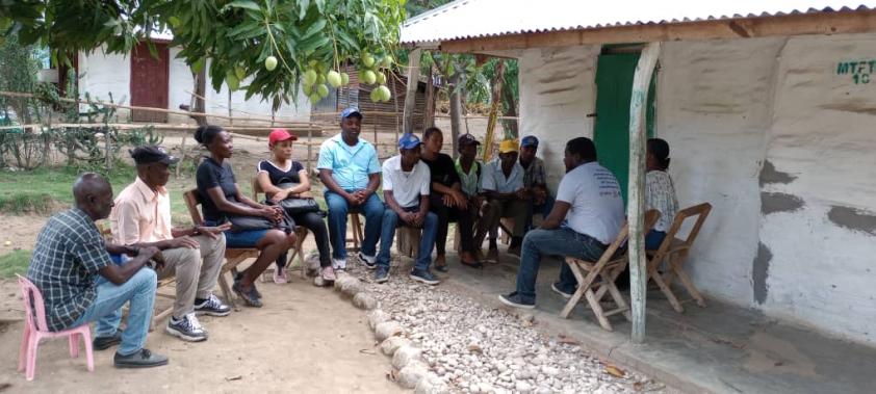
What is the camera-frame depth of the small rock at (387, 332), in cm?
482.0
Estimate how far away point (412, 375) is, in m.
4.094
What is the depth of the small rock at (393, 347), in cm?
458.2
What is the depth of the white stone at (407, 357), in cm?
432.0
